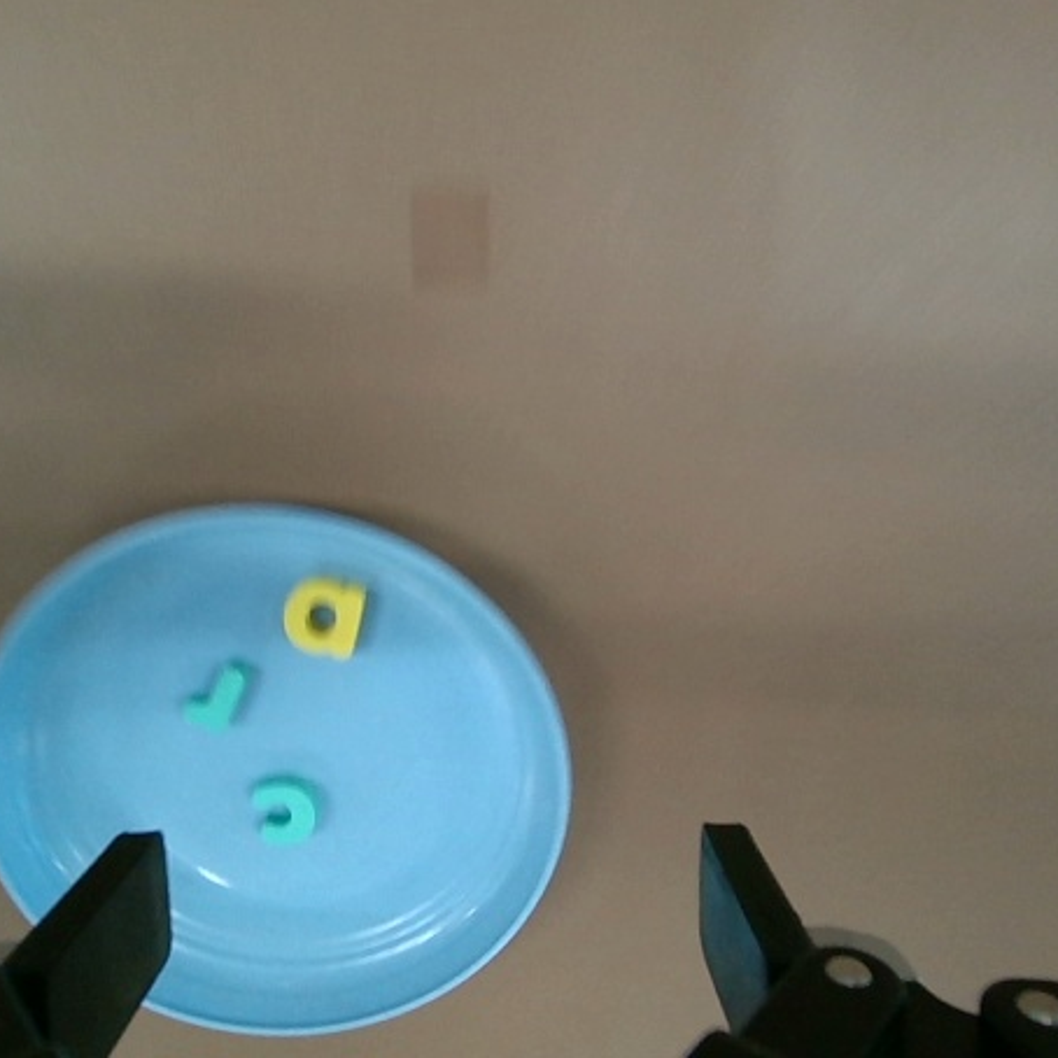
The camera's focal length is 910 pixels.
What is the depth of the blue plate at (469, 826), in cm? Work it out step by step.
True size ≈ 19.7 cm
Edges: (35, 593), (509, 940)
Apparent size = √((509 - 35)² + (940 - 593)²) = 587 px
Depth = focal length × true size / apparent size = 910 × 19.7 / 587 = 30.5 cm
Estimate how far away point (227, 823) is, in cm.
32.6
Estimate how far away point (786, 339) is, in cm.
28.9
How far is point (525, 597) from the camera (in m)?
0.311
